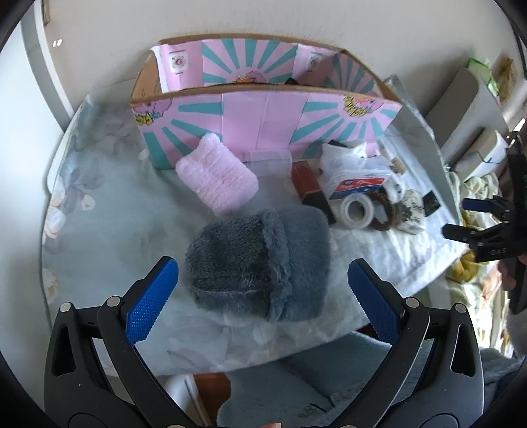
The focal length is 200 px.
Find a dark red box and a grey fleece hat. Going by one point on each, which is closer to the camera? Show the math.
Dark red box: at (308, 184), depth ≈ 23.7 cm
Grey fleece hat: at (260, 263), depth ≈ 15.2 cm
Depths: 15.2 < 23.7
Closer: grey fleece hat
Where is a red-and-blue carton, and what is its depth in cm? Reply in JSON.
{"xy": [357, 188], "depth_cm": 23.2}
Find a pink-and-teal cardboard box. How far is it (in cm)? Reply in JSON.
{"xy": [263, 115], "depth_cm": 18.3}
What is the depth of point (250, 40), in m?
0.22
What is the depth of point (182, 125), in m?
0.17
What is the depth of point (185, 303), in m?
0.17
